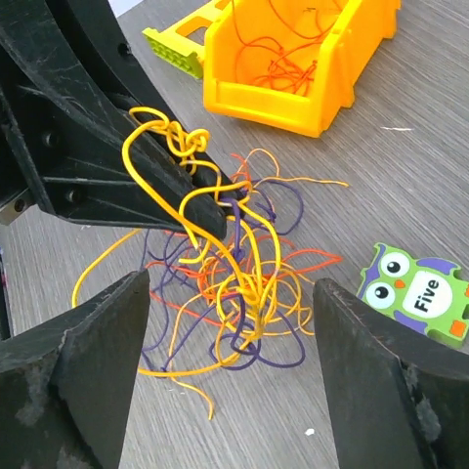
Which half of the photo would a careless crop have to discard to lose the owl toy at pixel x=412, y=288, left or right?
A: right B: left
A: right
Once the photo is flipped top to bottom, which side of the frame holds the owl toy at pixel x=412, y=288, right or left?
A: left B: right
B: right
